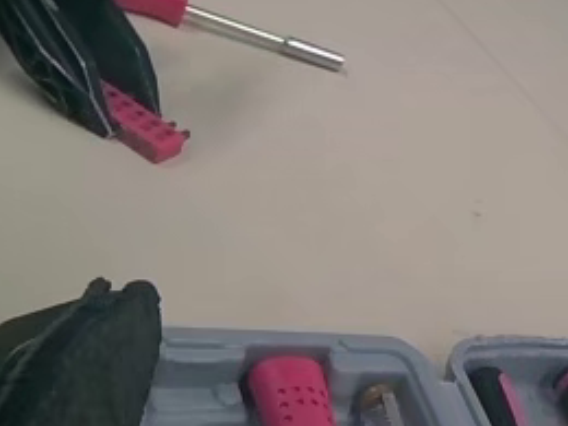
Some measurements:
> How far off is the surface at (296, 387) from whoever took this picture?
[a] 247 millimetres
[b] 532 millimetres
[a] 247 millimetres
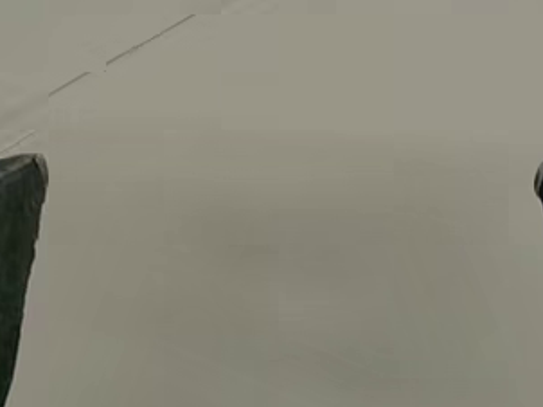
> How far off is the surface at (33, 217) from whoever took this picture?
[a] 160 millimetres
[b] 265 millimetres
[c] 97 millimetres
[c] 97 millimetres
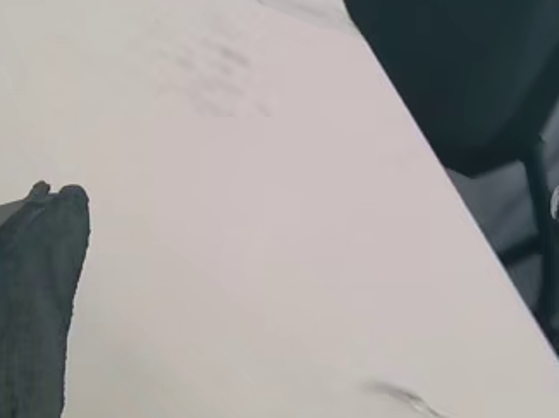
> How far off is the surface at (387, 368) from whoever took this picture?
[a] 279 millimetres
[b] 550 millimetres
[a] 279 millimetres
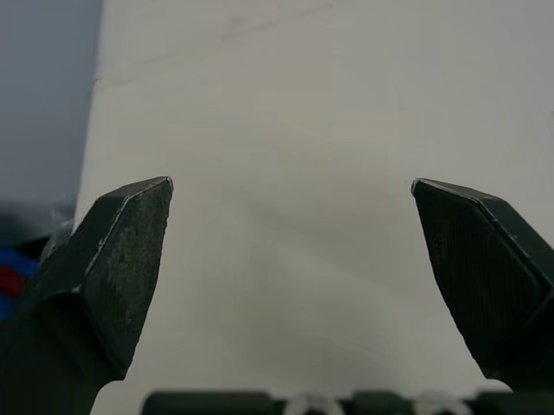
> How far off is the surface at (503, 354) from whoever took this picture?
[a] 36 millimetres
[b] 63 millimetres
[b] 63 millimetres
